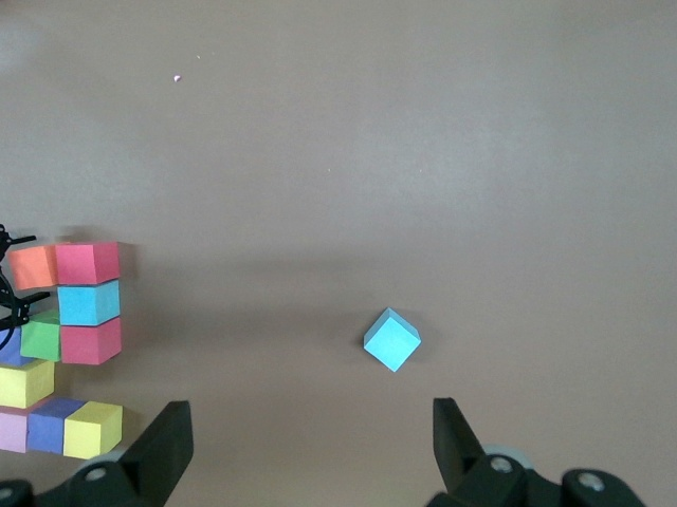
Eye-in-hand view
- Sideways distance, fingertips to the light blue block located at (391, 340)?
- right: 3.4 inches
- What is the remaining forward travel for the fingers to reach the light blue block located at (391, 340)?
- ~16.3 inches
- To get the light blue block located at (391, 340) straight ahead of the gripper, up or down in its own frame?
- down
